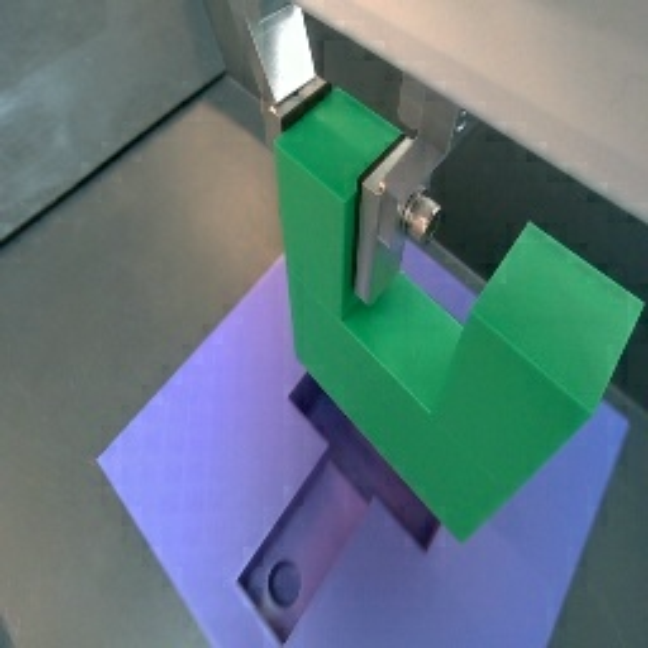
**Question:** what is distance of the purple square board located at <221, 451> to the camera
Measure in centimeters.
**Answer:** 23.4 cm

